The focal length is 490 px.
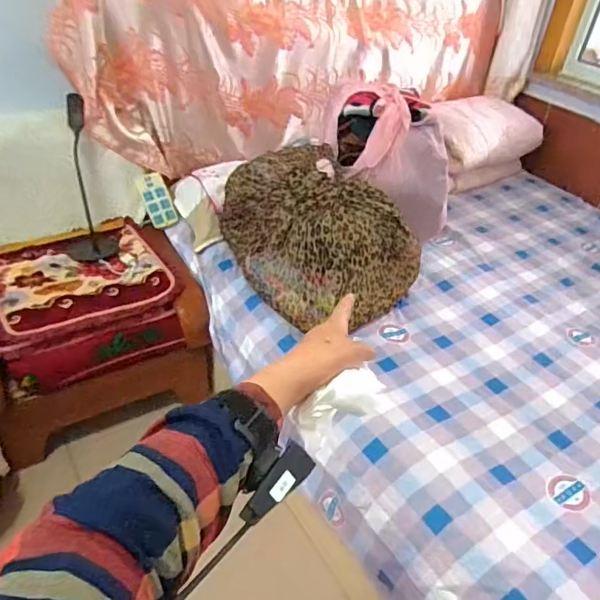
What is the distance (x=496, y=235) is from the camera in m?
1.801

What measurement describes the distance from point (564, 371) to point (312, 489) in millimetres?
756

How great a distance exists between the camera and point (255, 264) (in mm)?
1417

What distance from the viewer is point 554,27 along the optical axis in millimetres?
2051

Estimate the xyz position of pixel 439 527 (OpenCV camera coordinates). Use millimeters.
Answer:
(280, 458, 949)

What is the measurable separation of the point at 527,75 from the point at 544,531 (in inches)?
79.34

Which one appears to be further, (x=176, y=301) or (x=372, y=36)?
(x=372, y=36)

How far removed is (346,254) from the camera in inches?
50.57

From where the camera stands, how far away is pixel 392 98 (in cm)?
153.6

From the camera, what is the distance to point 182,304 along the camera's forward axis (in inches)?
59.76

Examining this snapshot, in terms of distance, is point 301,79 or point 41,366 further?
point 301,79

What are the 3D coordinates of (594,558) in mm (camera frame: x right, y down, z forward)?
(572, 502, 893)

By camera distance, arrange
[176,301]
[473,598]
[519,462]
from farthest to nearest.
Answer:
[176,301]
[519,462]
[473,598]

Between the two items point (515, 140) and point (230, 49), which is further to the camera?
point (515, 140)

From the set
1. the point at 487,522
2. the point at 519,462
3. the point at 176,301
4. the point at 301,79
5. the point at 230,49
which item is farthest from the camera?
the point at 301,79

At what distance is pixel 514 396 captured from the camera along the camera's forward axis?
48.11 inches

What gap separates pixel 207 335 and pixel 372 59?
4.207 feet

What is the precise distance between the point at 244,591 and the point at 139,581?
113.0 centimetres

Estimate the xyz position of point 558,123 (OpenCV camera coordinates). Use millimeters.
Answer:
(1200, -818, 2225)

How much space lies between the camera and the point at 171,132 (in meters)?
1.752

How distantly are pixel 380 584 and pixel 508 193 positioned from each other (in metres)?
1.603

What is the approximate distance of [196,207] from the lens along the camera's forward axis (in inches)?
68.28

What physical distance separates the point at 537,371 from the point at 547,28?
1.598 meters
